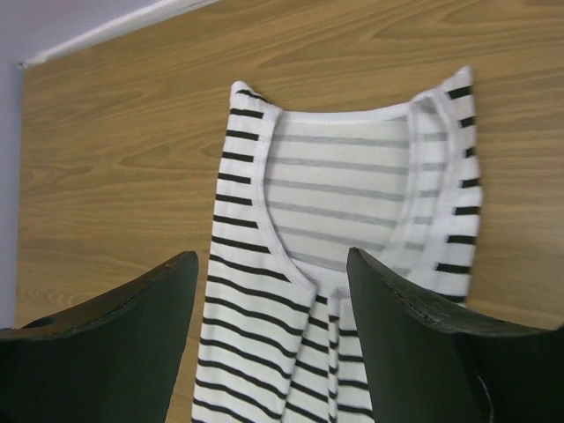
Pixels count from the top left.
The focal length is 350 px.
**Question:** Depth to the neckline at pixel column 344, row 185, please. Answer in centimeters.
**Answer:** 24.6 cm, roughly.

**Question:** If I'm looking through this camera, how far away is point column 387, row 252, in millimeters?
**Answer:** Estimated at 229 mm.

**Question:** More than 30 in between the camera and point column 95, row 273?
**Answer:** No

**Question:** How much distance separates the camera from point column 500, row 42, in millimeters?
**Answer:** The depth is 205 mm.

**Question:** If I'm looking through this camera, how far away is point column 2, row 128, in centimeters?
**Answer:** Its depth is about 49.8 cm.

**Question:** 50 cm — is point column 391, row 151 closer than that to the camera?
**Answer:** Yes

